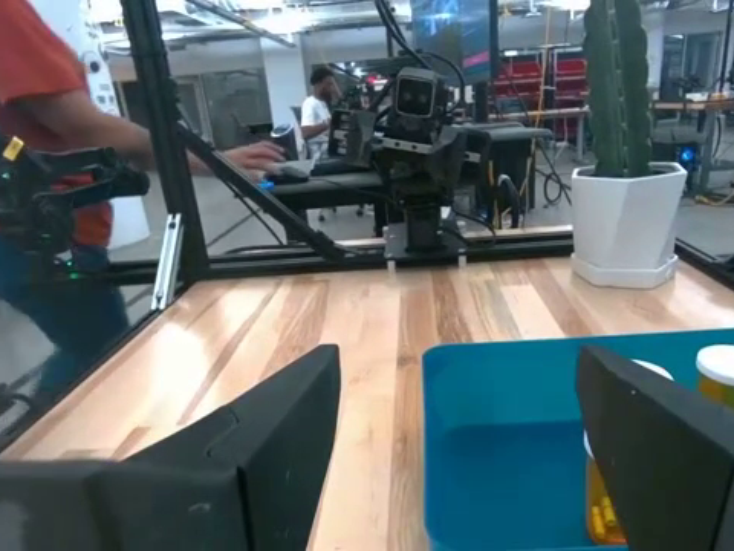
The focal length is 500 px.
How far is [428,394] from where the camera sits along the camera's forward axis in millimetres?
370

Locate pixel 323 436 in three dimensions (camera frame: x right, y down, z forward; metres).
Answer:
(-0.008, 0.029, 0.090)

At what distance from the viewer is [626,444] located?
81 mm

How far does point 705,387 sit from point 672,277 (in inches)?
13.85

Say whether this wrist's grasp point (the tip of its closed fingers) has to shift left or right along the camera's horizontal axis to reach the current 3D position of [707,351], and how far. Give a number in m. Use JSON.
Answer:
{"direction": "right", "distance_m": 0.210}

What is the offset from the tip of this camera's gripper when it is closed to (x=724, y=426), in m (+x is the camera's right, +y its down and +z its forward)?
(0.030, 0.002, -0.044)

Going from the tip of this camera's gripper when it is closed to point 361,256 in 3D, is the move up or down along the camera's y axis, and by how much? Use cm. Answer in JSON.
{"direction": "up", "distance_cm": 4.8}

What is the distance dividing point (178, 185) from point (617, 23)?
619 mm

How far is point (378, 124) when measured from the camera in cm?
57.1

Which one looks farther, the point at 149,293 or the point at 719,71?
the point at 719,71

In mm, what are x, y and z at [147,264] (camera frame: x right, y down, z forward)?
(-324, -17, 756)

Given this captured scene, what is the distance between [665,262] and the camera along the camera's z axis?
606 millimetres

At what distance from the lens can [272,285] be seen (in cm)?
71.4

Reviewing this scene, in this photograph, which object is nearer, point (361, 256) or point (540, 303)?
point (540, 303)

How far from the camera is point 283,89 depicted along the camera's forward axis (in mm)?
3860

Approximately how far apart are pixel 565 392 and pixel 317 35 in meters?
3.900

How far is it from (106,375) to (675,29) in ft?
15.114

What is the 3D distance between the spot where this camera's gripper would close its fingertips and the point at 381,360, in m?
0.386

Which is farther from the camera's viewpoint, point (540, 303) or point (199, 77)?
point (199, 77)

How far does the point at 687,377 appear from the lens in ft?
1.187

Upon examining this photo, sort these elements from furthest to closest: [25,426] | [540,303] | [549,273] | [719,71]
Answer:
[719,71] → [549,273] → [540,303] → [25,426]

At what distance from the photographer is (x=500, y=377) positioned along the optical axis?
38.0 cm

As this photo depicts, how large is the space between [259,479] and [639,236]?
637 millimetres

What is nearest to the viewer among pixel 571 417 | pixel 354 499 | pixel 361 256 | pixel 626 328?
pixel 354 499

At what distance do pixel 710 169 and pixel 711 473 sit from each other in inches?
169.85

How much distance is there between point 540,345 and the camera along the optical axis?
37.3 cm

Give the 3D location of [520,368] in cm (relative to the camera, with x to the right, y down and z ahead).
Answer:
(12.0, 7.2, 37.7)
